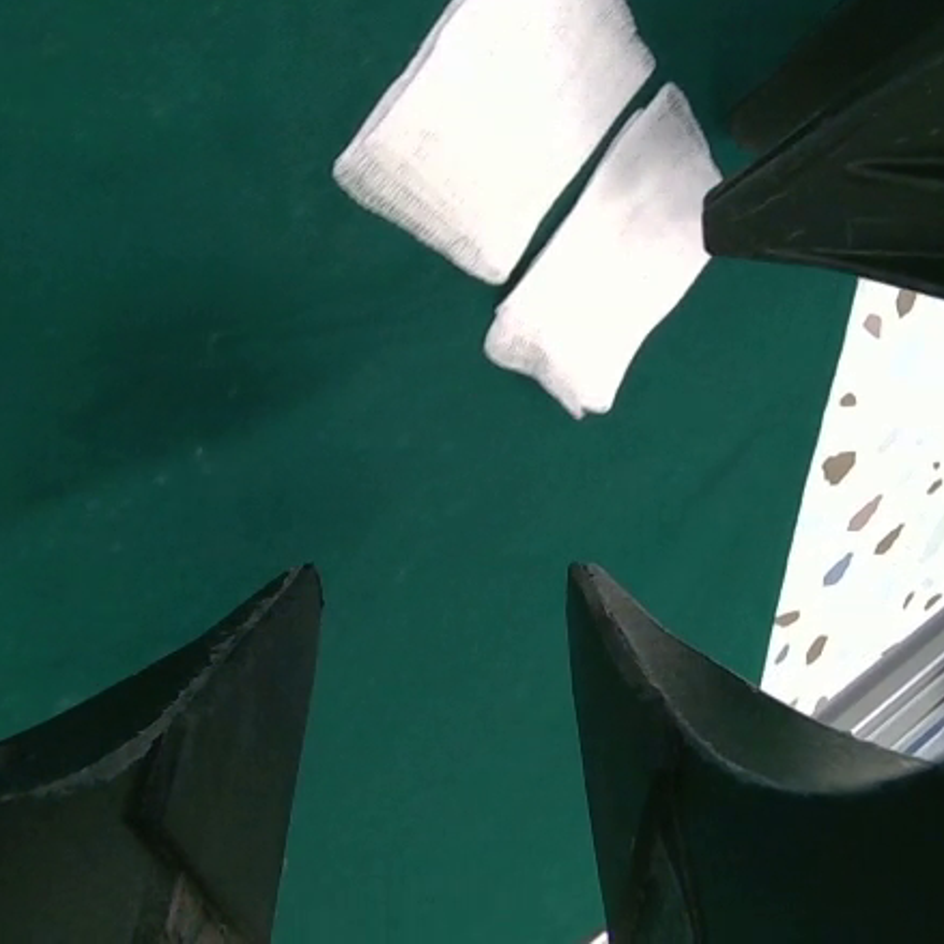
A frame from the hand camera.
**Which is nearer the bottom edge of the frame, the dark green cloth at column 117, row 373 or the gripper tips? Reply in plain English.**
The gripper tips are nearer the bottom of the frame than the dark green cloth at column 117, row 373.

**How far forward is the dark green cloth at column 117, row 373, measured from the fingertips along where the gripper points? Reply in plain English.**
About 1.5 inches, forward only.

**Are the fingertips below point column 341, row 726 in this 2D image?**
No.

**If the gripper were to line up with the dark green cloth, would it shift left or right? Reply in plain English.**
Left, I think.

